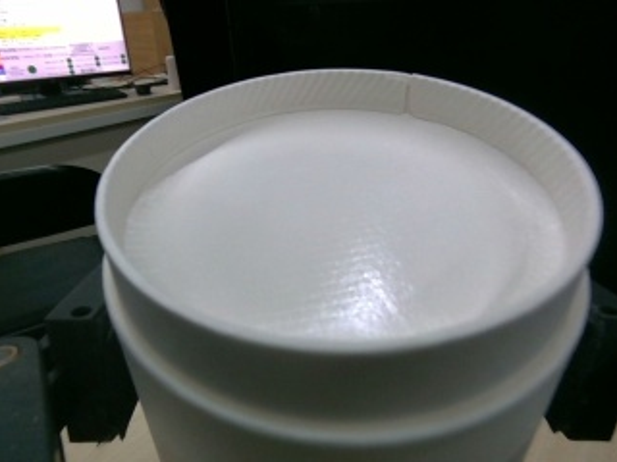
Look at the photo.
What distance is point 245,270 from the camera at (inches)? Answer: 3.0 in
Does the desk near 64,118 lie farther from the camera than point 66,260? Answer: yes
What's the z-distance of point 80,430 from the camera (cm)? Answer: 7.5 cm
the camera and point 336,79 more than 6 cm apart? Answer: yes
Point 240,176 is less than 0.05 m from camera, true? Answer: no
